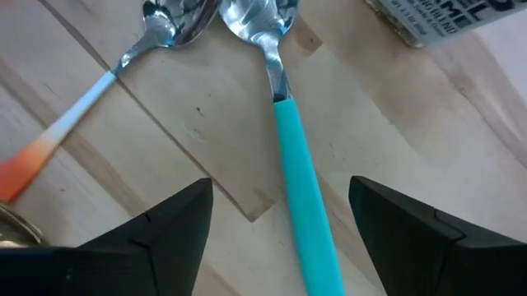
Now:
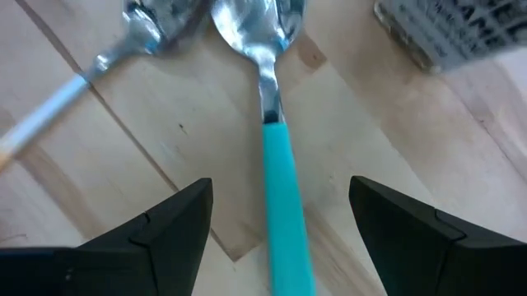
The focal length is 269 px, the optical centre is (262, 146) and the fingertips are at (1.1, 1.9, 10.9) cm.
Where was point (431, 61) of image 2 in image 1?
[414, 38]
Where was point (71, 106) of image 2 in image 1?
[103, 98]
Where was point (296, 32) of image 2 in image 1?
[293, 19]
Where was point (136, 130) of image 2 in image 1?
[160, 116]
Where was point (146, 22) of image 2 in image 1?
[161, 19]
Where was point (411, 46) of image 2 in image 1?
[397, 25]
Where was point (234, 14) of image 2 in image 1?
[239, 8]
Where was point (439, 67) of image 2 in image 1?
[421, 43]
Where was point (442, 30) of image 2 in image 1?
[420, 11]
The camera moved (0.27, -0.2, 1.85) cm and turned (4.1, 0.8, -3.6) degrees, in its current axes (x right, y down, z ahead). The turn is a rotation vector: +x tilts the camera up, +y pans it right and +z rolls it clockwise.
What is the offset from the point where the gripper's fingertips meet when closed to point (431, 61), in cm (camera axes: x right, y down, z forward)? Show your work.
Same point in image 1: (414, 38)
Lens distortion: small
With the camera's turn undone = (414, 38) rotated by (-4.1, -0.8, 3.6) degrees = (411, 70)
Shift in x = 411 - 431 = -20 px
Pixels from centre = 411 - 262 = 149 px
Depth = (focal length * move right - pixels from centre * move ahead) / shift = (269 * 0.27 - 149 * 1.85) / (-20) = (72.63 - 275.65) / (-20) = -203.02 / (-20) = 10.2 cm
Right of the camera = (x - centre x) * depth / focal length = (431 - 262) * 10.2 / 269 = 6.4 cm
Down from the camera = (y - centre y) * depth / focal length = (61 - 146) * 10.2 / 269 = -3.2 cm
Offset = (right, down, depth) - fingertips = (6.4, -3.2, 10.2) - (1.1, 1.9, 10.9) = (5.3, -5.1, -0.7) cm
Between the fingers? no
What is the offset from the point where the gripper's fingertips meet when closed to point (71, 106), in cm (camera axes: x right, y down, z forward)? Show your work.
Same point in image 1: (103, 98)
Lens distortion: small
With the camera's turn undone = (103, 98) rotated by (-4.1, -0.8, 3.6) degrees = (102, 107)
Shift in x = 102 - 71 = 31 px
Pixels from centre = 102 - 262 = -160 px
Depth = (focal length * move right - pixels from centre * move ahead) / shift = (269 * 0.27 - (-160) * 1.85) / 31 = (72.63 - (-296)) / 31 = 368.63 / 31 = 11.9 cm
Right of the camera ~ -8.6 cm
Down from the camera ~ -1.8 cm
Offset = (right, down, depth) - fingertips = (-8.6, -1.8, 11.9) - (1.1, 1.9, 10.9) = (-9.7, -3.7, 1.0) cm
Between the fingers? no
